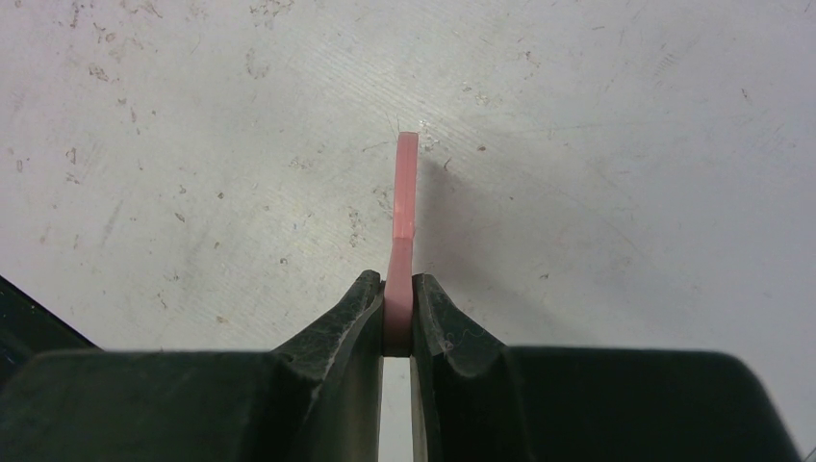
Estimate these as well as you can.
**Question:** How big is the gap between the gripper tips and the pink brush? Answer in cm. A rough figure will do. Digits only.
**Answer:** 2

